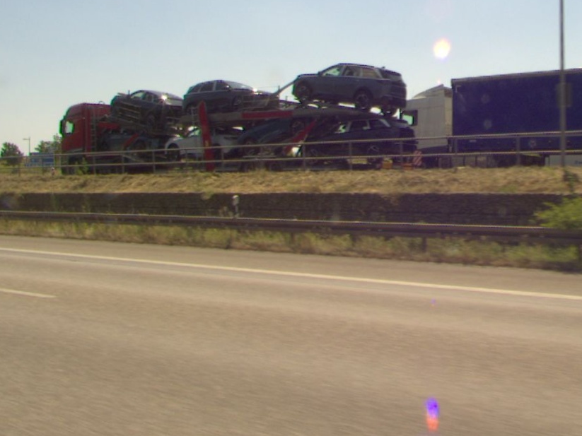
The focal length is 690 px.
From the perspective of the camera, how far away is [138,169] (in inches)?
1354

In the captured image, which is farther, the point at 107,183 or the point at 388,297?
the point at 107,183

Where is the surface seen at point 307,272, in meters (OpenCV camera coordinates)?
(0.32, 0.97, 13.11)

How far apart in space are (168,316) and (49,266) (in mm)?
7097

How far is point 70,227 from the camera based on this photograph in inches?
934

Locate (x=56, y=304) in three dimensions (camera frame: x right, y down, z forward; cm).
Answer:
(-306, 110, 1020)

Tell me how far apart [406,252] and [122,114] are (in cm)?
2316

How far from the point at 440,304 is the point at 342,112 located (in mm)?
17121

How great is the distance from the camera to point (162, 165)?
33479 mm

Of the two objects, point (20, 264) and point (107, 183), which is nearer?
point (20, 264)

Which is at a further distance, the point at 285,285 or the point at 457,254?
the point at 457,254

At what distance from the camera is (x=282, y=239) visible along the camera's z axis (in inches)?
709

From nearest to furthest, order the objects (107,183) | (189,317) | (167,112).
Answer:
(189,317), (107,183), (167,112)

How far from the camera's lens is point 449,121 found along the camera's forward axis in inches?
1107

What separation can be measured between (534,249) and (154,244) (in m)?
11.2

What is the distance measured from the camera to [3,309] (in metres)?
9.99

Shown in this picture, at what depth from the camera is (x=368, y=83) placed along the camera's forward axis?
25165 millimetres

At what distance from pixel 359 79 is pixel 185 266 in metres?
13.0

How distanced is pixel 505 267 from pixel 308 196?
9104 mm

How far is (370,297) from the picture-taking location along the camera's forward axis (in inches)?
393

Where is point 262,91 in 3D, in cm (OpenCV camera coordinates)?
(-114, -503, 2928)

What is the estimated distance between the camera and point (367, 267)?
45.6ft

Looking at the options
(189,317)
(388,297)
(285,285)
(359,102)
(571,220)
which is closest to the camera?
(189,317)
